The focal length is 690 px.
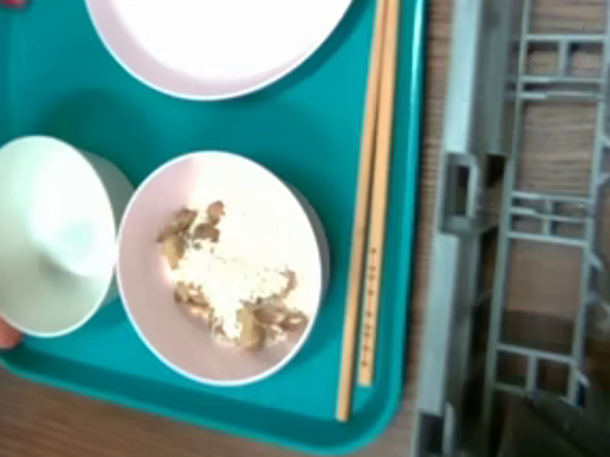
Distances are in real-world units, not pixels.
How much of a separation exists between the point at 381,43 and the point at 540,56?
7.7 centimetres

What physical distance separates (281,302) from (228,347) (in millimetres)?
43

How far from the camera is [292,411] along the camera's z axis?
1.303 feet

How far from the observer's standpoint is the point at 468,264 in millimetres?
270

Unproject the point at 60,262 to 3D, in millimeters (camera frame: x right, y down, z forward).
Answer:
(-163, 23, 448)

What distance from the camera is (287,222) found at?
0.368 m

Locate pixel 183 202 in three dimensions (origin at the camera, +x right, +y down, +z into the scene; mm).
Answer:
(-69, -15, 387)

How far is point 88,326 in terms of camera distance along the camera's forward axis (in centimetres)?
45.0

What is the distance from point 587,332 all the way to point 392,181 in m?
0.112

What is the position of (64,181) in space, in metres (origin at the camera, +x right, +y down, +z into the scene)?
(-0.153, -0.030, 0.426)

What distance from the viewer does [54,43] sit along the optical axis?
44.0 cm

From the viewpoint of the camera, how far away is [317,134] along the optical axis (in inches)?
14.75

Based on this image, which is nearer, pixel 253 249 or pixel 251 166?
pixel 251 166

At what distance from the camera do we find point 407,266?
351mm

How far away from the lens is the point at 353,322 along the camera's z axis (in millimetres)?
371

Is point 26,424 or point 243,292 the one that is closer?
point 243,292

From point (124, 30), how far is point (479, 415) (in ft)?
0.954

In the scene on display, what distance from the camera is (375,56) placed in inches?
13.95

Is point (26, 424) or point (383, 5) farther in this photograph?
point (26, 424)

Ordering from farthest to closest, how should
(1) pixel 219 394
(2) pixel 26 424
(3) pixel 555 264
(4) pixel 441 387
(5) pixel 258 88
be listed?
(2) pixel 26 424
(1) pixel 219 394
(5) pixel 258 88
(3) pixel 555 264
(4) pixel 441 387

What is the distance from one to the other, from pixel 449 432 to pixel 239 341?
139mm

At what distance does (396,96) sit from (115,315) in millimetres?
225

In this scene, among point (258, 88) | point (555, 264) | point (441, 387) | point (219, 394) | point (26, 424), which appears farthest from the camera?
point (26, 424)
